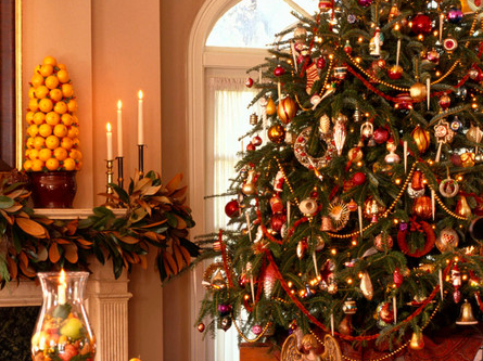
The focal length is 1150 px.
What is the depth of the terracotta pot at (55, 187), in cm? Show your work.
Edges: (31, 189), (76, 189)
Actual size ≈ 22.4 cm
Size in pixels = 76 − 31 = 45 px
Distance = focal length × actual size / size in pixels = 1150 × 22.4 / 45 = 572.4 cm
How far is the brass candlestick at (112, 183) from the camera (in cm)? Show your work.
Edges: (114, 158), (114, 207)
Actual size ≈ 24.8 cm
Size in pixels = 207 − 158 = 49 px
Distance = focal length × actual size / size in pixels = 1150 × 24.8 / 49 = 582.0 cm
